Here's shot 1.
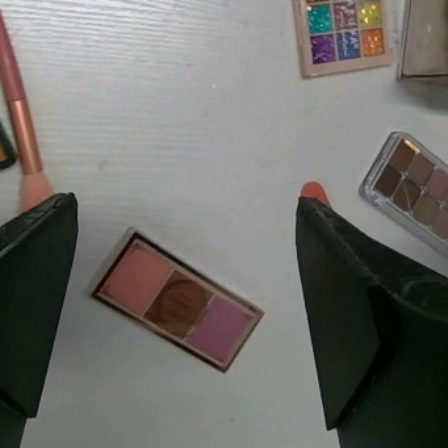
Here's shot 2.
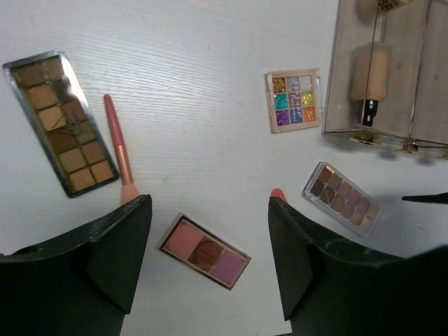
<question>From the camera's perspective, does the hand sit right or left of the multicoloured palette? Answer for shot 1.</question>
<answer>left</answer>
